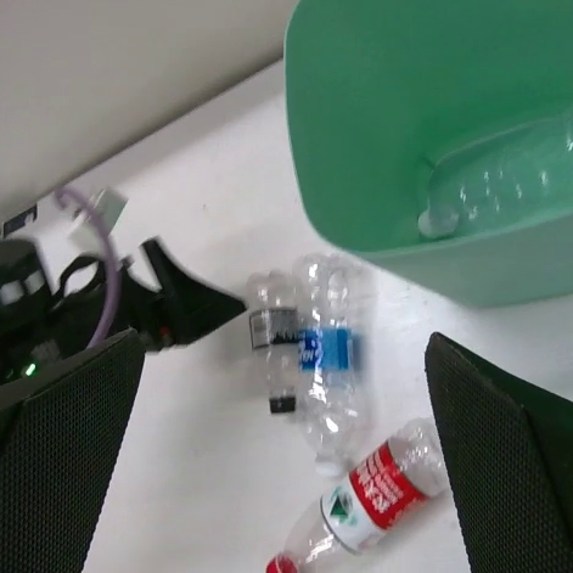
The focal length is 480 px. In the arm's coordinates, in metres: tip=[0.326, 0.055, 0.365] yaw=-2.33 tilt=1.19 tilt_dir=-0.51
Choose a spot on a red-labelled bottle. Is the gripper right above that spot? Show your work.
Red-labelled bottle: at (404, 475)
Spot straight below the gripper: (489, 382)
Offset right in the image: about -0.065 m
Offset up in the image: about -0.080 m
Image right, in the arm's axes = (cos(yaw), sin(yaw)) = (cos(-2.33), sin(-2.33)) = (-0.688, -0.725)
Image up, in the arm's axes = (-sin(yaw), cos(yaw)) = (0.725, -0.688)
Move = offset right * image right + offset up * image up = -0.065 * (-0.688, -0.725) + (-0.080) * (0.725, -0.688) = (-0.013, 0.102) m
Goal = tip + move = (0.326, 0.055) + (-0.013, 0.102) = (0.313, 0.157) m
Length of the move = sqrt((-0.013)^2 + 0.102^2) = 0.103 m
Lined up (within 0.02 m)? 0.103 >= 0.02, so no
